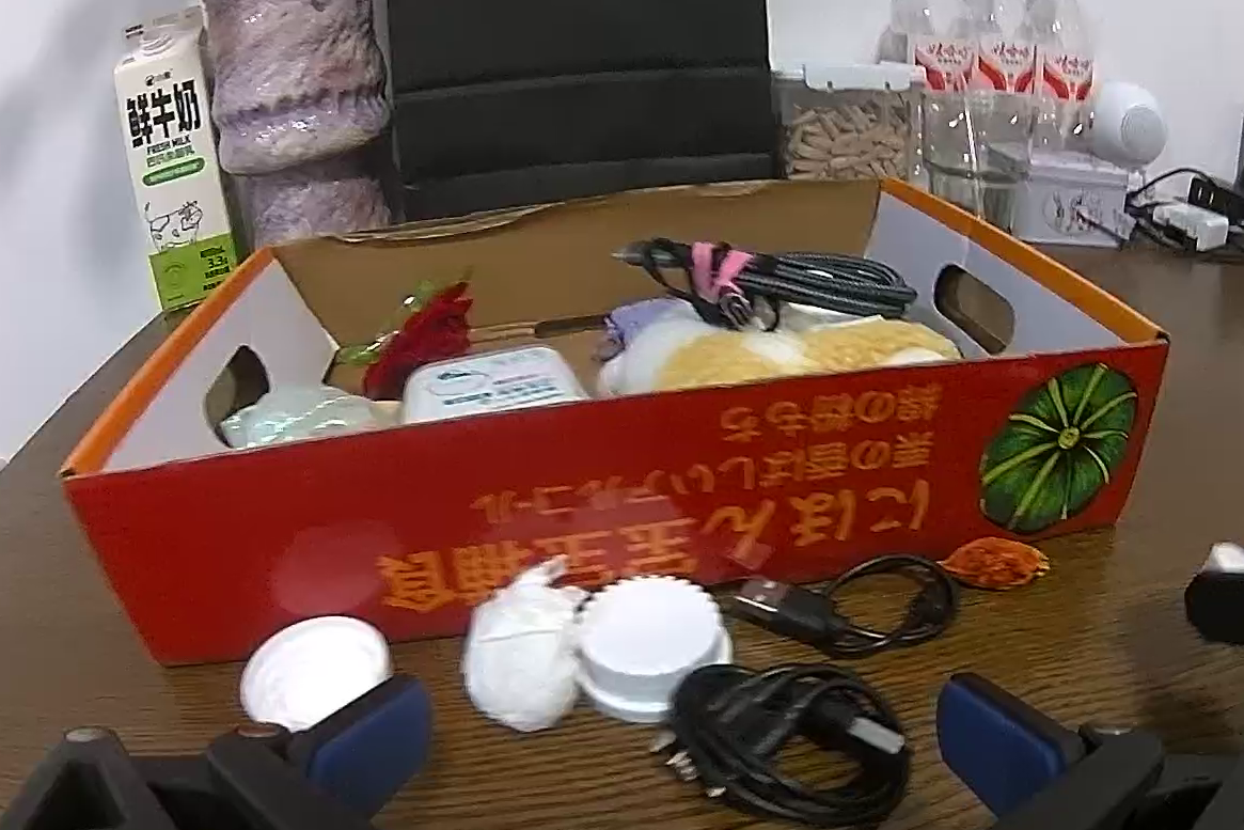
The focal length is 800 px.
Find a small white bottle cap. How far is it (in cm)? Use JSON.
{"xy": [648, 629], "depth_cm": 20.0}
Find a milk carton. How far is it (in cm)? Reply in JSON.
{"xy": [161, 75], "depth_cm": 43.5}
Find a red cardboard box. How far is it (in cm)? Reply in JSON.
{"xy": [399, 528], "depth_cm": 19.4}
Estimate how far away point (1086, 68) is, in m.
0.558
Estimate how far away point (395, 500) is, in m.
0.189
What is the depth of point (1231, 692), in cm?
18.6
